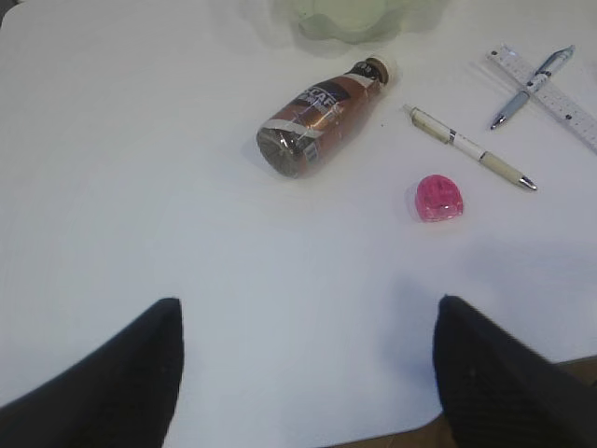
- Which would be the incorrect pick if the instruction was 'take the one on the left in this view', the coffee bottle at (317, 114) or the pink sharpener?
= the pink sharpener
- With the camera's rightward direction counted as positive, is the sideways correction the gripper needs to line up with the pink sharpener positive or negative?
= positive
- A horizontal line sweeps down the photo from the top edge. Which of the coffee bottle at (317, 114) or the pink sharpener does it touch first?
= the coffee bottle
